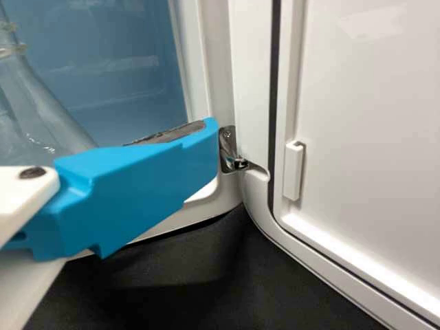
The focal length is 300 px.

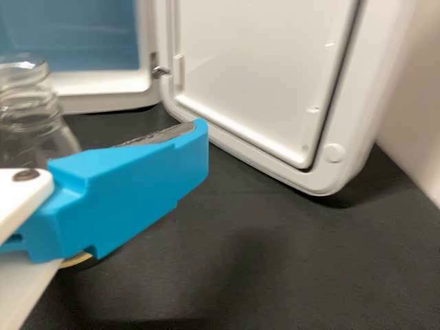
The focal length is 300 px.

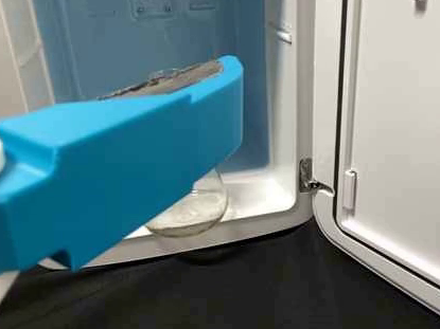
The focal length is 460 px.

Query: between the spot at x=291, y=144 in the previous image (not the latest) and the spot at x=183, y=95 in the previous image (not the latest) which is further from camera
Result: The spot at x=183, y=95 in the previous image (not the latest).
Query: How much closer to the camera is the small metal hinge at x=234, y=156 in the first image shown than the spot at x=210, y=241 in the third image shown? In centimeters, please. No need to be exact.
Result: 25 centimetres.
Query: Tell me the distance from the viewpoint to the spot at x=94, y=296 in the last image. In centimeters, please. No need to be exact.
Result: ~40 centimetres.
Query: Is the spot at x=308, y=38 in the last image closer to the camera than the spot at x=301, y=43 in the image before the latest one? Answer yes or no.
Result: No.
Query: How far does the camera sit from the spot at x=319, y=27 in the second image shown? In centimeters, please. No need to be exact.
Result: ~22 centimetres.
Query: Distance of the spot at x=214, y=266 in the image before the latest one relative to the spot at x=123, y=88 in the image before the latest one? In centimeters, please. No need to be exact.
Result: ~29 centimetres.
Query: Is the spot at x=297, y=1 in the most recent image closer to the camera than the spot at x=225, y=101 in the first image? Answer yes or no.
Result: No.
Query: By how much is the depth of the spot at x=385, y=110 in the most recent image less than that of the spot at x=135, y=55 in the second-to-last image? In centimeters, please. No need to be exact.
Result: 14 centimetres.
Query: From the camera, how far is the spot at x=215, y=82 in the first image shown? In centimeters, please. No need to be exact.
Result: ~17 centimetres.
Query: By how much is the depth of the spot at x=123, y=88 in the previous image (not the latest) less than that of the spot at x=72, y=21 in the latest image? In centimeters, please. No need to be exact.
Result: 10 centimetres.
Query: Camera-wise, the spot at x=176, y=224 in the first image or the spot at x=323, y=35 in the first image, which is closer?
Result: The spot at x=323, y=35 in the first image.
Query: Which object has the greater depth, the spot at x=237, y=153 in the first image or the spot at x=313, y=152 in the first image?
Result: The spot at x=237, y=153 in the first image.
